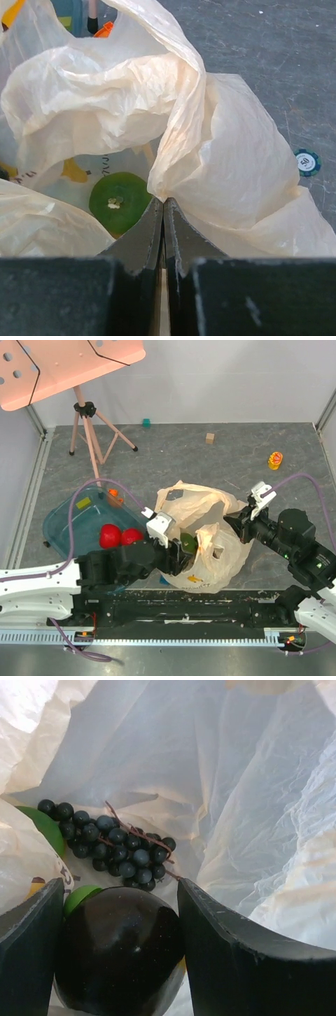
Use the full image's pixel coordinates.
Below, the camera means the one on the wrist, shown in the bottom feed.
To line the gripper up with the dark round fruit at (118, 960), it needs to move 0.001 m left.
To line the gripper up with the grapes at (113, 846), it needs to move 0.012 m left.
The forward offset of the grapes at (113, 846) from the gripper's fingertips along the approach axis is 0.138 m.
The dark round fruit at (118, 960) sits 0.113 m from the camera.
